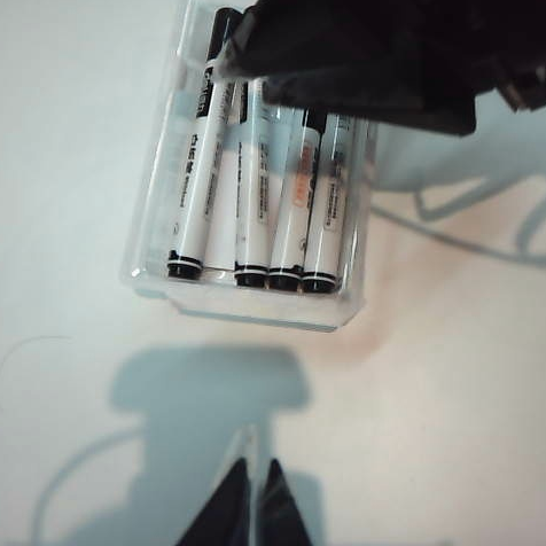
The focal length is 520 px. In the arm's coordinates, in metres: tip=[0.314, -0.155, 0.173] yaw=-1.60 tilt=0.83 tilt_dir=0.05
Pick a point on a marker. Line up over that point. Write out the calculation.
Marker: at (190, 231)
Where the gripper would land: (309, 460)
Gap right in the picture ≈ -0.055 m
Gap up in the picture ≈ 0.097 m
Picture right, in the arm's axes = (cos(yaw), sin(yaw)) = (cos(-1.60), sin(-1.60)) = (-0.029, -1.000)
Picture up, in the arm's axes = (-sin(yaw), cos(yaw)) = (1.000, -0.029)
Move = gap right × picture right + gap up × picture up = -0.055 × (-0.029, -1.000) + 0.097 × (1.000, -0.029) = (0.099, 0.052) m
Goal = tip + move = (0.314, -0.155) + (0.099, 0.052) = (0.413, -0.103) m
Distance to move = √(0.099² + 0.052²) = 0.112 m
Lined up before the move (within 0.02 m)? 0.112 ≥ 0.02, so no
